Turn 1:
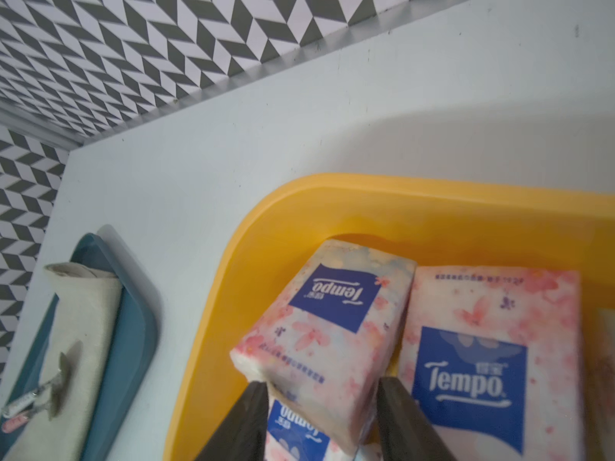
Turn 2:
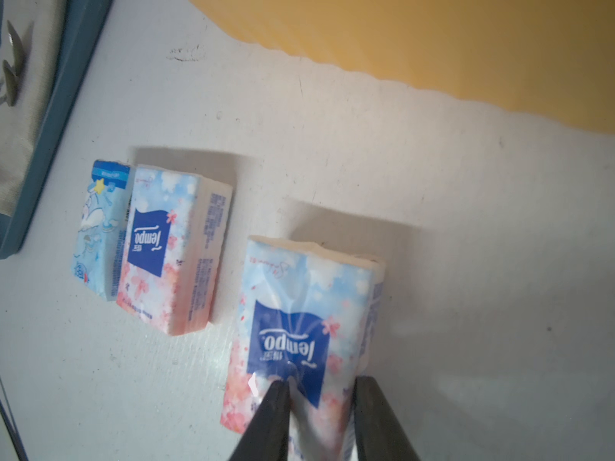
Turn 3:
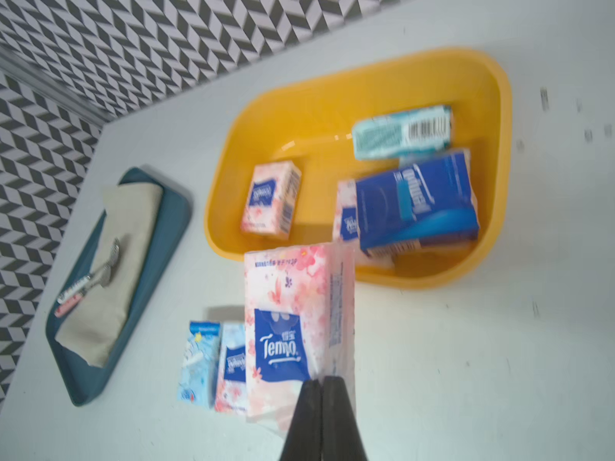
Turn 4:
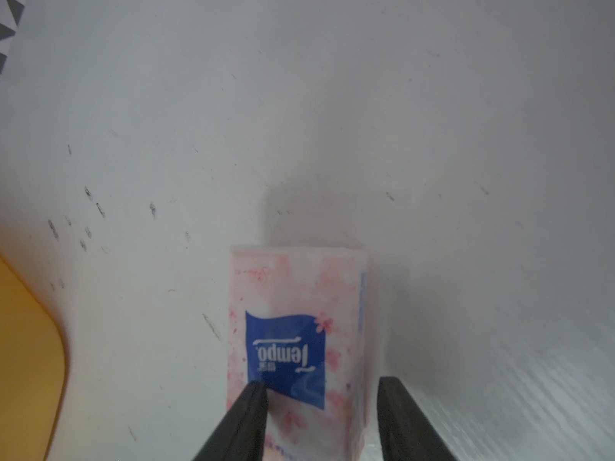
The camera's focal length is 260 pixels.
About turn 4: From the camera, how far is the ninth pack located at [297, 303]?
roughly 8.5 cm
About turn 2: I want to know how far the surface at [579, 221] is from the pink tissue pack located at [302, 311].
roughly 9.0 cm
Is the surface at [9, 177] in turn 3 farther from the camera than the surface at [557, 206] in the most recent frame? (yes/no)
yes
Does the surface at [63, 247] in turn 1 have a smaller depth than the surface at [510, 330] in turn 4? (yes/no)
no
